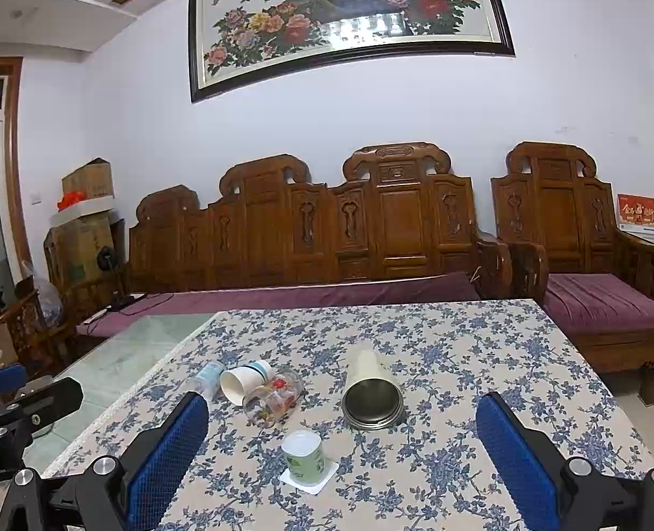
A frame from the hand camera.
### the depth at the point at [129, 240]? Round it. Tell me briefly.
I'd estimate 2.0 meters.

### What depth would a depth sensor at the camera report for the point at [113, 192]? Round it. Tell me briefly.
2.1 meters or so.

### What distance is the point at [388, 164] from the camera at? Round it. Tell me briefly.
About 1.5 meters.

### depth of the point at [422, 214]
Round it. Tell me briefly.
Roughly 1.5 meters.

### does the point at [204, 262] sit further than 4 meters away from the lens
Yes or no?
No

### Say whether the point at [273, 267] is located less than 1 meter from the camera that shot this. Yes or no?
No

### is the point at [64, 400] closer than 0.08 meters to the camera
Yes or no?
No

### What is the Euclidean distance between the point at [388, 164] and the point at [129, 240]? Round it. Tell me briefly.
My estimate is 1.8 meters.

